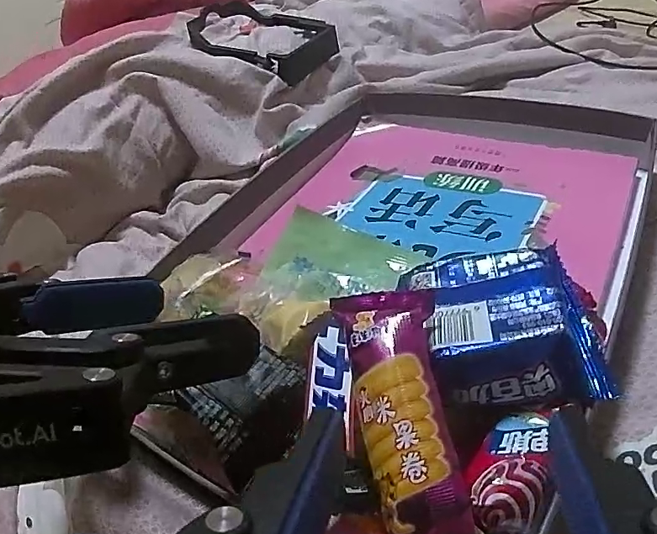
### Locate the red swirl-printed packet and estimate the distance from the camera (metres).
(512, 484), 0.133 metres

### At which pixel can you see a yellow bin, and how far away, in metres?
There isn't a yellow bin in this view.

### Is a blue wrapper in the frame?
Yep

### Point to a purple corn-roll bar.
(407, 438)

